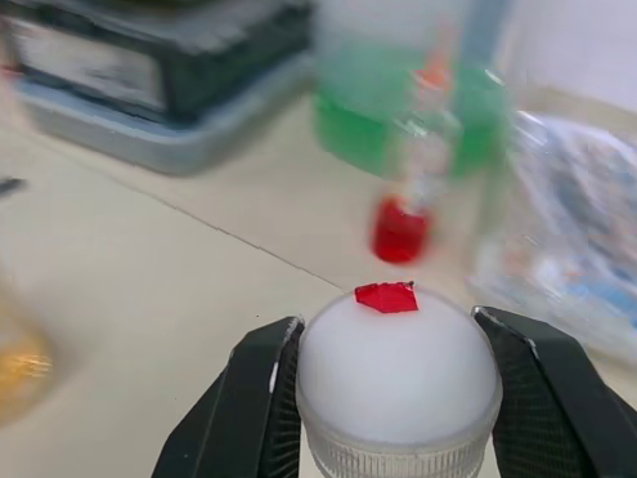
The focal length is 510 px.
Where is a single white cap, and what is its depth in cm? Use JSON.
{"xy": [398, 394], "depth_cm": 7.8}
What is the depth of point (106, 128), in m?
0.360
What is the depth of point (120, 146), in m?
0.365
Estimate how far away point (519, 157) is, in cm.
35.2
